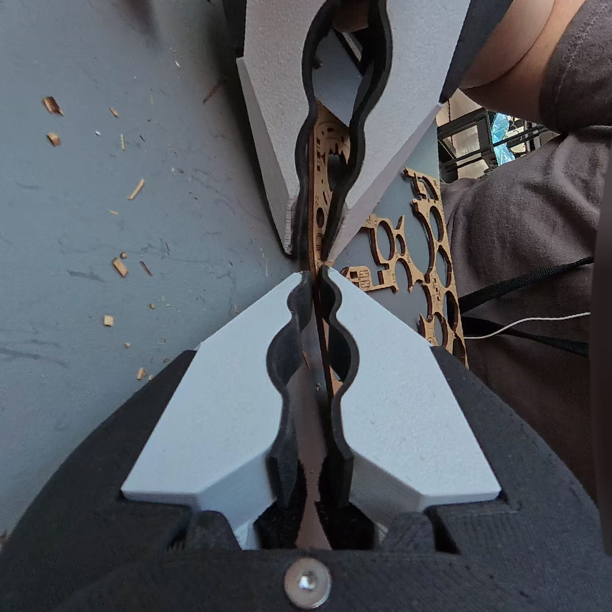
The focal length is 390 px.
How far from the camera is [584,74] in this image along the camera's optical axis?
29.2 centimetres

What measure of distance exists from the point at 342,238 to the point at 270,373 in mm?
74

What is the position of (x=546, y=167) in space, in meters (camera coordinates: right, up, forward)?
(0.197, 0.112, 0.313)

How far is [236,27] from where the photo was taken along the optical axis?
117 millimetres

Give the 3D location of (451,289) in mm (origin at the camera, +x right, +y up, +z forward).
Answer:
(104, 11, 271)

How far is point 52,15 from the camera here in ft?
0.327

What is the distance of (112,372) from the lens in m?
0.098

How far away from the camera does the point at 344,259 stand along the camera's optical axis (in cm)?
18.4

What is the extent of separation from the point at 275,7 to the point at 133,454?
0.123m

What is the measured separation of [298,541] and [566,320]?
0.237 meters

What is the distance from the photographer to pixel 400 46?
0.118 meters

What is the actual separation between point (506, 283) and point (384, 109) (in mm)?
204

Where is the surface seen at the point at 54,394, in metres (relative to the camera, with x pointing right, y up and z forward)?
(-0.054, -0.019, 0.088)

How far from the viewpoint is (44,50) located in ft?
0.318

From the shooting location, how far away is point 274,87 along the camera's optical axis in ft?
0.402

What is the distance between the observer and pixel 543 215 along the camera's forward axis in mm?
294

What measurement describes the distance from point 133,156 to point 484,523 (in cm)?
11.7
